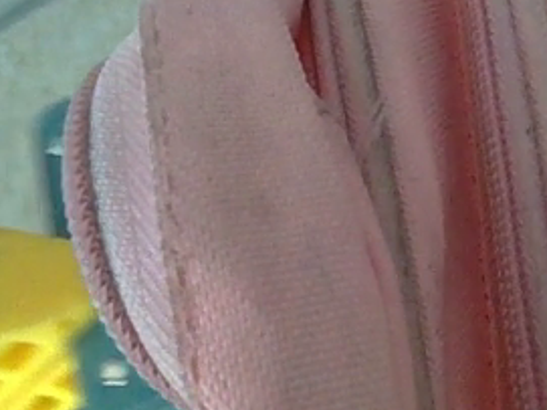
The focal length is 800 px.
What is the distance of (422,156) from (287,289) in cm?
3.6

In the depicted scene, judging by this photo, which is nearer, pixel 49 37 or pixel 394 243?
pixel 394 243

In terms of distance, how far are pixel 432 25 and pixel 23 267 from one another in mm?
129

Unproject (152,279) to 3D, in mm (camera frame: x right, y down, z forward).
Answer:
(-11, 7, 74)

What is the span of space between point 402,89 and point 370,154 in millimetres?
12

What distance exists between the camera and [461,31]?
11.7cm

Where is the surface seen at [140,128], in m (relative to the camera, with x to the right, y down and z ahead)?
(-0.013, -0.008, 0.082)

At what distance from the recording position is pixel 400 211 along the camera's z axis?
0.316 feet

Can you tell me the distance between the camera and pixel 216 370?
71 mm

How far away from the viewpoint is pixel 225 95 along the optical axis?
8.6cm

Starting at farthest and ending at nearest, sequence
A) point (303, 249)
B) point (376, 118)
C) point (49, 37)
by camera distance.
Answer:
1. point (49, 37)
2. point (376, 118)
3. point (303, 249)

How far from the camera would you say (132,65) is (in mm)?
88

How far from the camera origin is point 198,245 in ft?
0.244

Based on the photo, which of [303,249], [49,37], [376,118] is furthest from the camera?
[49,37]

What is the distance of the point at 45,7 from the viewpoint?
0.767 meters

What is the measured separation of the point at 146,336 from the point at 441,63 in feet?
0.200

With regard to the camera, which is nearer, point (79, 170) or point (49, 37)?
point (79, 170)

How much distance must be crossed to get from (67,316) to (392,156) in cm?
12.3

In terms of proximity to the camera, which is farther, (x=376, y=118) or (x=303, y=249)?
(x=376, y=118)

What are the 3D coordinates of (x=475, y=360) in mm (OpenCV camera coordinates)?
(26, 20, 101)

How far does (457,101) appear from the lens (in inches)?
4.42

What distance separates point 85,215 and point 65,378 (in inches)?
5.76

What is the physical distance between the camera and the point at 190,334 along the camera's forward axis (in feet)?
0.234
